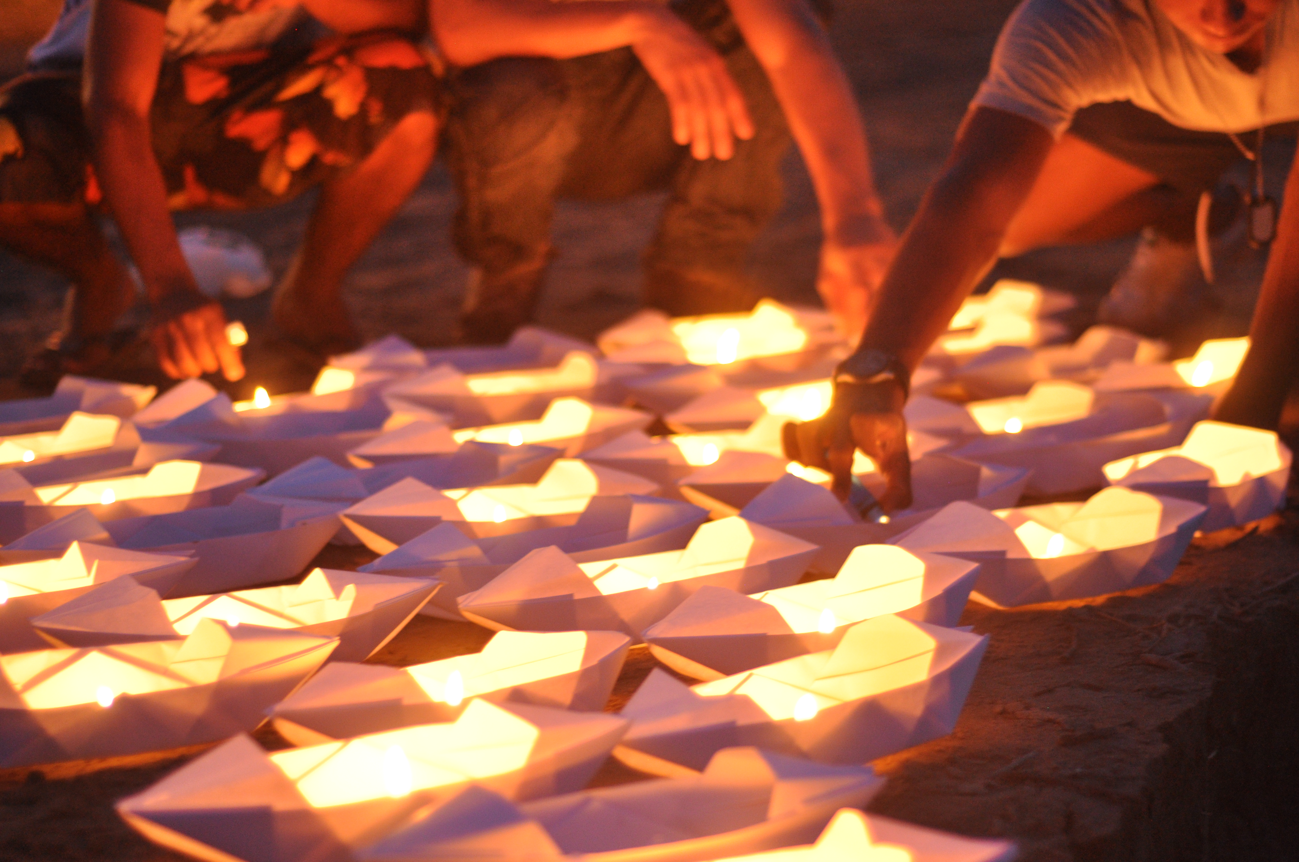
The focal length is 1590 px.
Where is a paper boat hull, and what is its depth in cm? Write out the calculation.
Location: (629, 603)
Opposite edges: (465, 618), (805, 569)
Size in the image = sqrt((805 - 465)^2 + (618 - 569)^2) = 344 px
Physical size ≈ 25.9 cm
Distance from the camera = focal length * physical size / size in the image = 1590 * 25.9 / 344 = 119.7 cm
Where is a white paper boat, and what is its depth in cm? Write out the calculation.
Location: (265, 608)
Opposite edges: (31, 623), (425, 600)
Size in the image = sqrt((425 - 31)^2 + (623 - 600)^2) = 395 px
Physical size ≈ 29.1 cm
Distance from the camera = focal length * physical size / size in the image = 1590 * 29.1 / 395 = 117.1 cm
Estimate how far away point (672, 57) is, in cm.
168.7
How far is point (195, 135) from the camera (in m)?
1.79
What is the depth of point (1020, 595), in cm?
126.4
